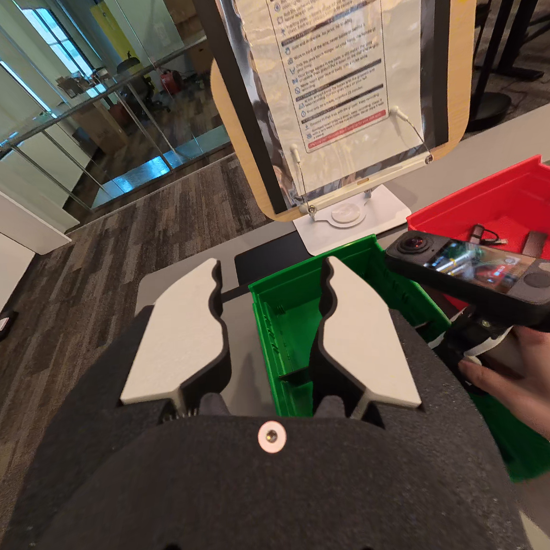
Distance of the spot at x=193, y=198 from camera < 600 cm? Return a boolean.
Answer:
True
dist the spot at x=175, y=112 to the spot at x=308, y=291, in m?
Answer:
The straight-line distance between the spot at x=175, y=112 and the spot at x=308, y=291 is 5.397 m.
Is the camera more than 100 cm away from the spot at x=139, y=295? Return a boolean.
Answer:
False
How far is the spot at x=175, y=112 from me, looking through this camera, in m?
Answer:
The spot at x=175, y=112 has a depth from the camera of 4.373 m.
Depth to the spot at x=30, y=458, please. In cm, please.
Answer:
The camera sees the spot at x=30, y=458 at a depth of 124.9 cm.
